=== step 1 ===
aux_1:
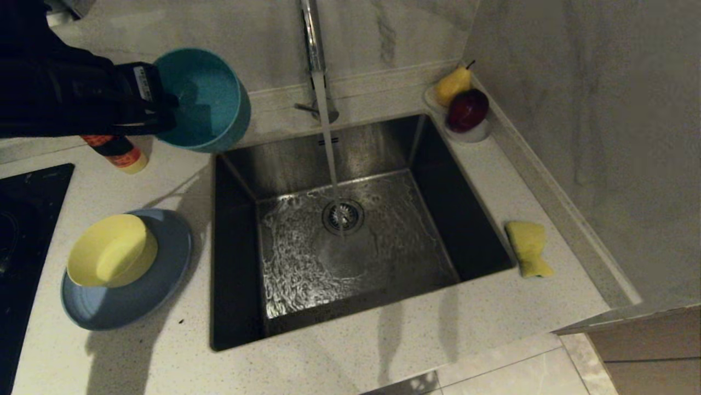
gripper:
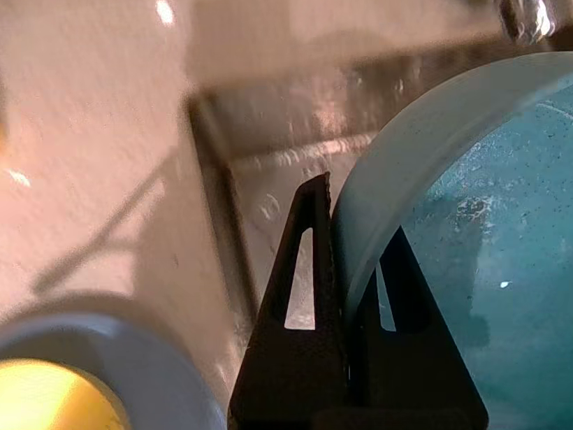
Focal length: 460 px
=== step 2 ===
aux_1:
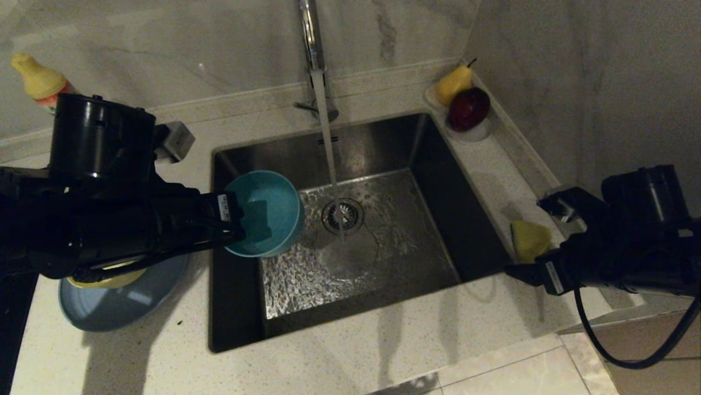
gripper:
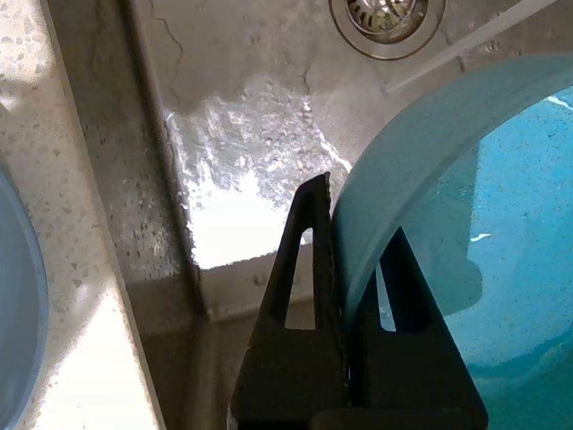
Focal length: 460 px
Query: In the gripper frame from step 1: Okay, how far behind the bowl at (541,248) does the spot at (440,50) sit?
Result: ~23.6 cm
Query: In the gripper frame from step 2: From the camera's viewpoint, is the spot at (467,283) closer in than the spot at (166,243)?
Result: yes
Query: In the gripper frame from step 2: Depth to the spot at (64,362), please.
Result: ~21.0 cm
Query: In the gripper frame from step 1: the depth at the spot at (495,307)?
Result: ~14.3 cm
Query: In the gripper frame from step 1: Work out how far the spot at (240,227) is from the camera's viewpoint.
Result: ~34.1 cm
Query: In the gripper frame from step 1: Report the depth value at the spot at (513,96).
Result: ~7.3 cm
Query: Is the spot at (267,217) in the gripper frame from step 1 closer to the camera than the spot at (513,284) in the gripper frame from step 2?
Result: no
